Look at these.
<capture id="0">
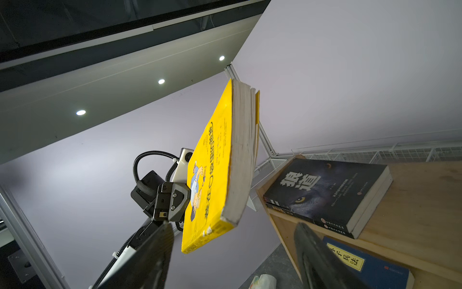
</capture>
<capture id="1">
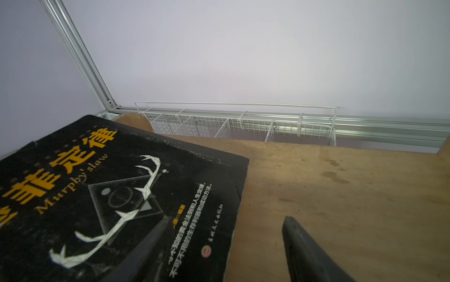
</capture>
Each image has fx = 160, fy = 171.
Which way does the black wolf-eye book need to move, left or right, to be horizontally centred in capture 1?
right
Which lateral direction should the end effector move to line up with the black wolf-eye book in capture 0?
right
